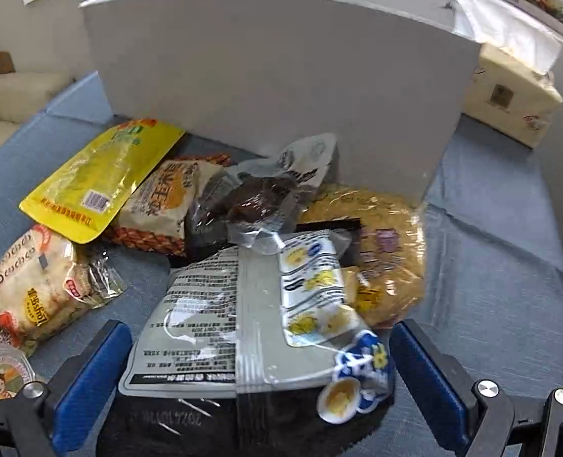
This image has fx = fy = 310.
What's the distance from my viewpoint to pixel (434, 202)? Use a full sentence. Pixel (434, 202) is at a depth of 20 cm.
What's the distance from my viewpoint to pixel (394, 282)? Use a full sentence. Pixel (394, 282) is at a depth of 14 cm.
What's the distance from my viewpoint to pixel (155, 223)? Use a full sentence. Pixel (155, 223) is at a depth of 16 cm.
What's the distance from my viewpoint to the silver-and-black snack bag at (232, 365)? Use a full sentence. The silver-and-black snack bag at (232, 365) is at a depth of 9 cm.
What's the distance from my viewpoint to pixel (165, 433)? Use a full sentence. Pixel (165, 433) is at a depth of 7 cm.
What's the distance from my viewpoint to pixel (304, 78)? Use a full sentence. Pixel (304, 78) is at a depth of 16 cm.
